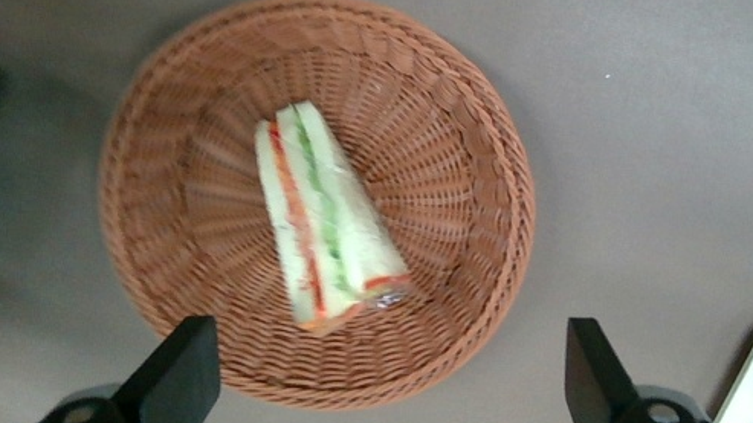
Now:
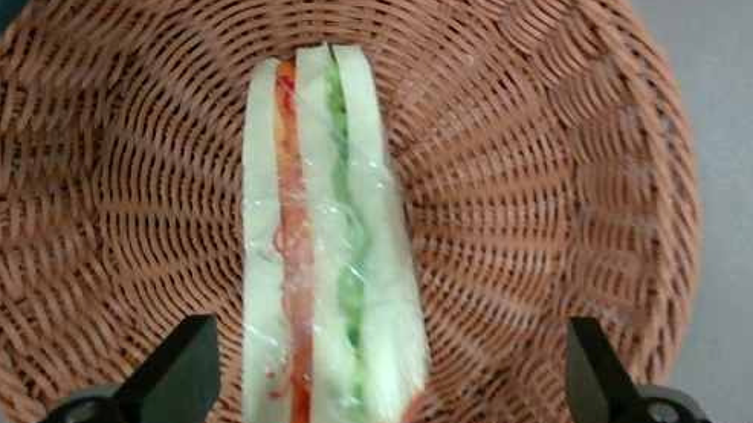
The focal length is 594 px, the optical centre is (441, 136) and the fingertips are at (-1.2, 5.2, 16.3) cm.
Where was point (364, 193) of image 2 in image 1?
[328, 183]
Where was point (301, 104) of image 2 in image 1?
[285, 144]
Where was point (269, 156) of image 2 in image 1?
[275, 176]
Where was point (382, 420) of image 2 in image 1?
[355, 287]
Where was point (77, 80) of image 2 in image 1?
[162, 162]
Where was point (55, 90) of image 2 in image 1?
[152, 171]
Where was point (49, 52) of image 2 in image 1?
[145, 152]
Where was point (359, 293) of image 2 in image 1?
[333, 233]
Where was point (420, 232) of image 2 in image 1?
[378, 196]
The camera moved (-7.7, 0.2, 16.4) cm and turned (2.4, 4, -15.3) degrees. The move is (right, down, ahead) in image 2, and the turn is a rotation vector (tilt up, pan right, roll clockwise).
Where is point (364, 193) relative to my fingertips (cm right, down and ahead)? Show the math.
Match in image 1: (328, 183)
Lens distortion: small
Without the rotation = (328, 183) rotated by (-2.4, -4, 15.3) degrees = (272, 171)
Parallax in x = 272 - 364 = -92 px
Pixels from centre = 272 - 441 = -169 px
Depth = (focal length * move right - pixels from centre * move ahead) / parallax = (594 * (-7.7) - (-169) * 16.4) / (-92) = (-4573.8 - (-2771.6)) / (-92) = -1802.2 / (-92) = 19.6 cm
Right of the camera = (x - centre x) * depth / focal length = (364 - 441) * 19.6 / 594 = -2.5 cm
Down from the camera = (y - centre y) * depth / focal length = (193 - 136) * 19.6 / 594 = 1.9 cm
From the fingertips = (right, down, depth) - fingertips = (-2.5, 1.9, 19.6) - (-1.2, 5.2, 16.3) = (-1.3, -3.3, 3.3) cm
Would the fingertips close on that exact spot? no
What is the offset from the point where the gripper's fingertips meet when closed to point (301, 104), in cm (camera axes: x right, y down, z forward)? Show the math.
Match in image 1: (285, 144)
Lens distortion: small
Without the rotation = (285, 144) rotated by (-2.4, -4, 15.3) degrees = (240, 121)
Parallax in x = 240 - 301 = -61 px
Pixels from centre = 240 - 441 = -201 px
Depth = (focal length * move right - pixels from centre * move ahead) / parallax = (594 * (-7.7) - (-201) * 16.4) / (-61) = (-4573.8 - (-3296.4)) / (-61) = -1277.4 / (-61) = 20.9 cm
Right of the camera = (x - centre x) * depth / focal length = (301 - 441) * 20.9 / 594 = -4.9 cm
Down from the camera = (y - centre y) * depth / focal length = (104 - 136) * 20.9 / 594 = -1.1 cm
From the fingertips = (right, down, depth) - fingertips = (-4.9, -1.1, 20.9) - (-1.2, 5.2, 16.3) = (-3.7, -6.3, 4.6) cm
Would the fingertips close on that exact spot? no
